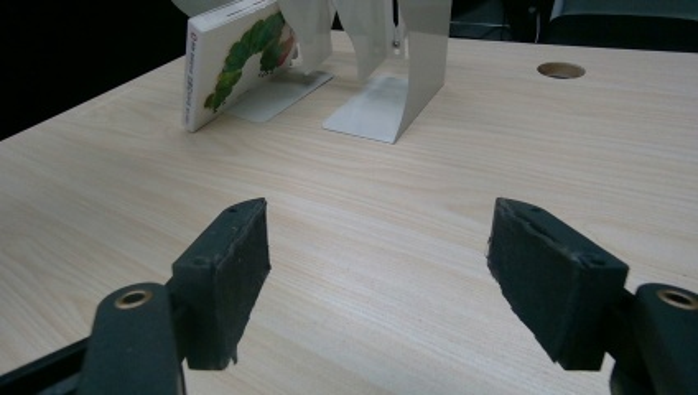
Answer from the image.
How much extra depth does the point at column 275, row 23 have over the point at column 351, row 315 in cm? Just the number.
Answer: 18.2
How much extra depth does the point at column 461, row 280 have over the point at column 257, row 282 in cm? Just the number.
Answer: 11.8
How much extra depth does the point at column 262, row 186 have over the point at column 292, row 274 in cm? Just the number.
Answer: 7.1
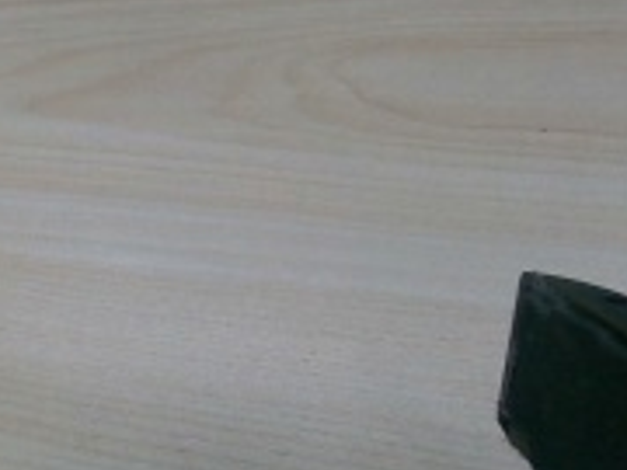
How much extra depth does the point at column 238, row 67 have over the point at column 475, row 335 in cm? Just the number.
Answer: 5.7
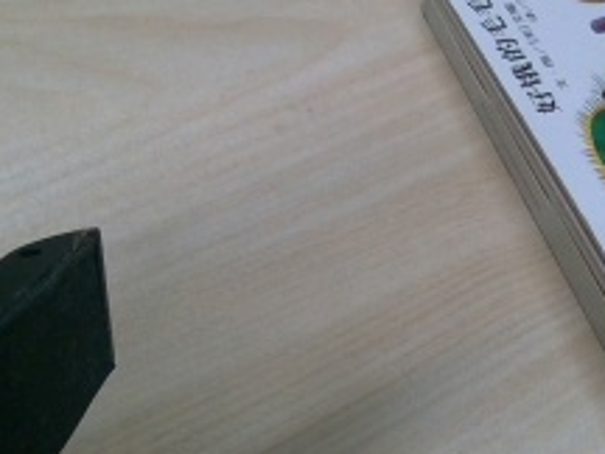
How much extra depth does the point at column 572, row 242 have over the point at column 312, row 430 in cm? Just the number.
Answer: 2.8
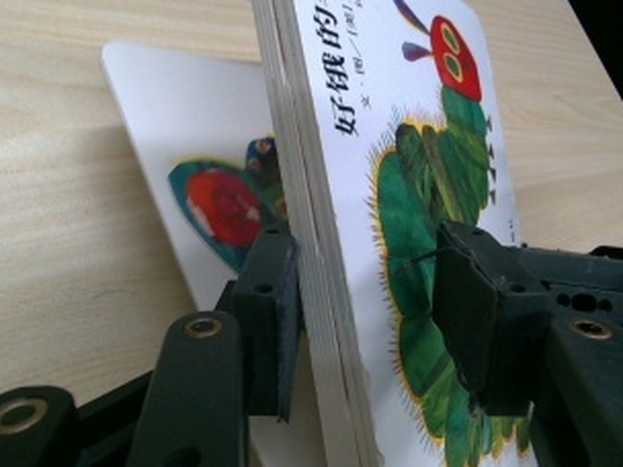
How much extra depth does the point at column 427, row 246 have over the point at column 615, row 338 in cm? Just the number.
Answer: 5.3
